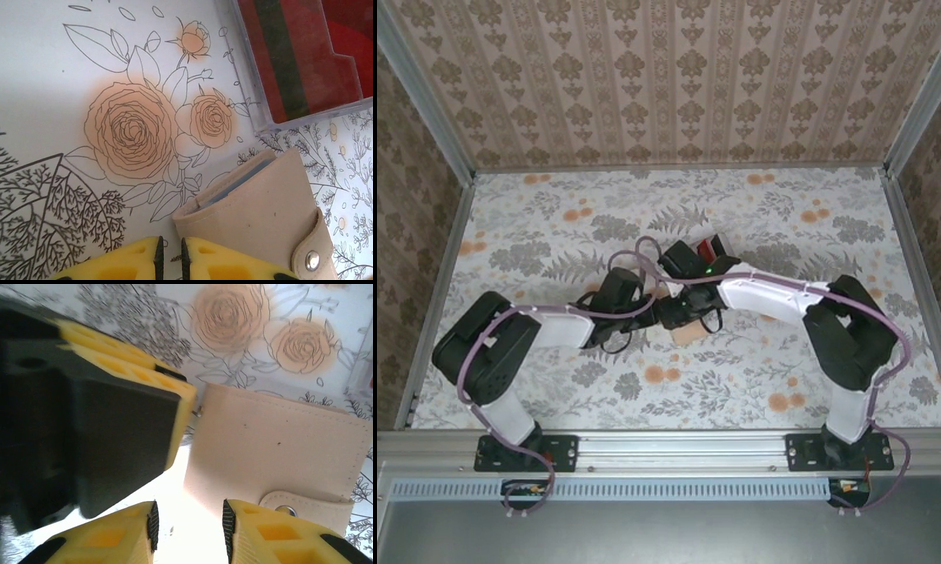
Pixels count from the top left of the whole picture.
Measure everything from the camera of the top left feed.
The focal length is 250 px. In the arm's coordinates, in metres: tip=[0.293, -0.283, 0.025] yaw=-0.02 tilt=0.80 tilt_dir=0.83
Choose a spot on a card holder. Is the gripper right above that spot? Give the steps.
Card holder: at (263, 217)
Spot straight below the gripper: (159, 243)
Gap right in the image ≈ 0.042 m
Gap up in the image ≈ 0.009 m
Image right, in the arm's axes = (cos(yaw), sin(yaw)) = (cos(-0.02), sin(-0.02)) = (1.000, -0.020)
Image up, in the arm's axes = (-sin(yaw), cos(yaw)) = (0.020, 1.000)
Move = gap right × image right + gap up × image up = 0.042 × (1.000, -0.020) + 0.009 × (0.020, 1.000) = (0.042, 0.008) m
New position = tip + move = (0.293, -0.283) + (0.042, 0.008) = (0.335, -0.275) m
Distance to move = √(0.042² + 0.008²) = 0.043 m
Lined up (within 0.02 m)? 0.043 ≥ 0.02, so no
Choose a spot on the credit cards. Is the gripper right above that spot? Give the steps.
Credit cards: at (302, 52)
Spot straight below the gripper: (159, 243)
Gap right in the image ≈ 0.062 m
Gap up in the image ≈ 0.085 m
Image right, in the arm's axes = (cos(yaw), sin(yaw)) = (cos(-0.02), sin(-0.02)) = (1.000, -0.020)
Image up, in the arm's axes = (-sin(yaw), cos(yaw)) = (0.020, 1.000)
Move = gap right × image right + gap up × image up = 0.062 × (1.000, -0.020) + 0.085 × (0.020, 1.000) = (0.064, 0.084) m
New position = tip + move = (0.293, -0.283) + (0.064, 0.084) = (0.357, -0.199) m
Distance to move = √(0.064² + 0.084²) = 0.106 m
Lined up (within 0.02 m)? 0.106 ≥ 0.02, so no
